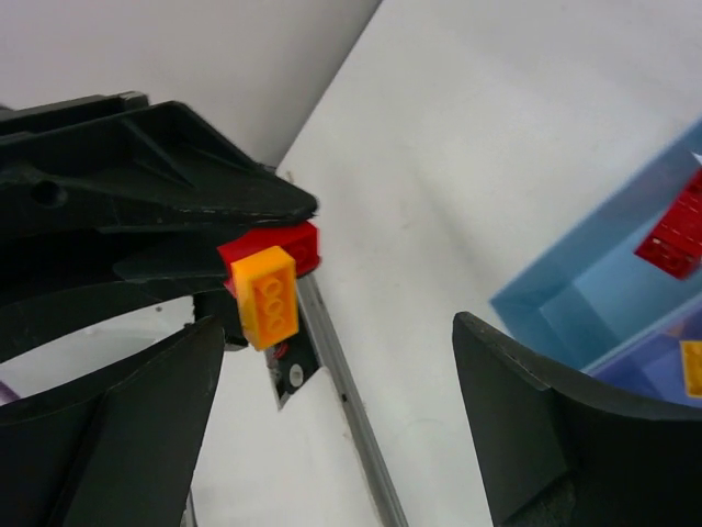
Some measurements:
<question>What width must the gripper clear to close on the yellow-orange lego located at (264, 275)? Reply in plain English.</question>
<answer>I'd say 18 mm.</answer>
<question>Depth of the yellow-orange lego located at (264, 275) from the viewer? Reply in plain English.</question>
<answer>129 mm from the camera.</answer>
